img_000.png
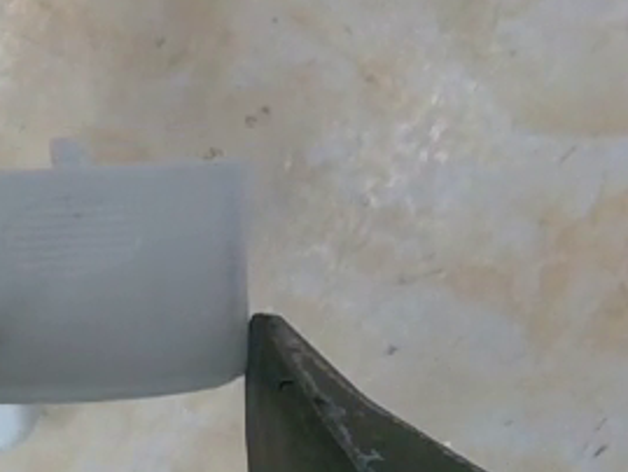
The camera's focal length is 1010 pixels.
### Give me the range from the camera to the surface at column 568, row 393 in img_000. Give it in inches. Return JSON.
{"estimate_in": 10}

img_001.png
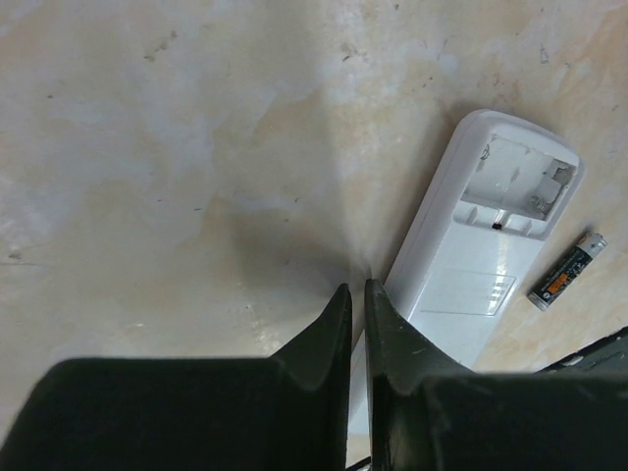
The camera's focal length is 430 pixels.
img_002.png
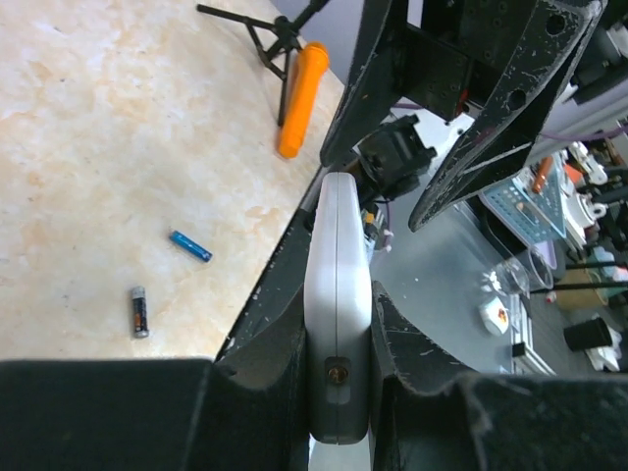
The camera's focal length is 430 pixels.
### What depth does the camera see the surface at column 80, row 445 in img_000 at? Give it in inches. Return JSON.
{"estimate_in": 9}

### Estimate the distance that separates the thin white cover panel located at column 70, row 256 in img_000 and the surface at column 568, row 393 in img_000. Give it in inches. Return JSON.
{"estimate_in": 6}

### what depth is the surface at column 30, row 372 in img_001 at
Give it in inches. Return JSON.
{"estimate_in": 5}

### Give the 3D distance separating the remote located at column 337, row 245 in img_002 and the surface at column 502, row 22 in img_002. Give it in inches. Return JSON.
{"estimate_in": 6}

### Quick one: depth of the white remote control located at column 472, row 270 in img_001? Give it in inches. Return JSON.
{"estimate_in": 6}

